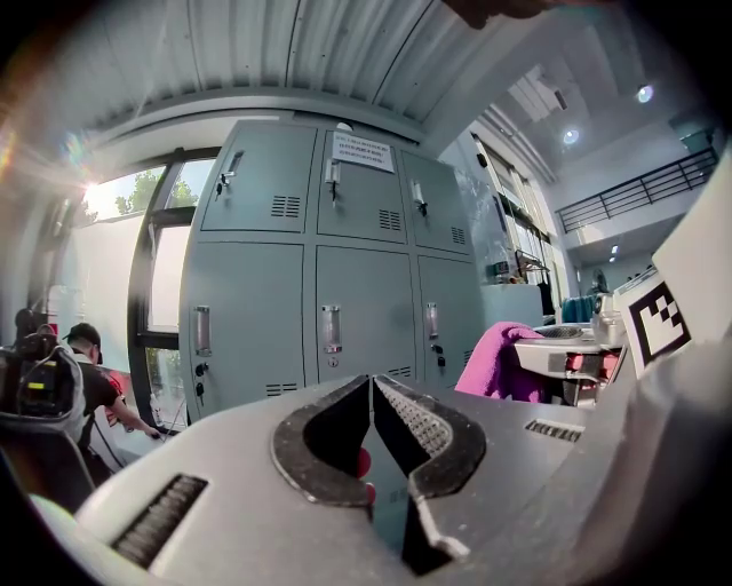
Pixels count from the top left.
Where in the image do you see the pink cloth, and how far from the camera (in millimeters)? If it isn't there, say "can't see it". <504, 365>, 148 millimeters
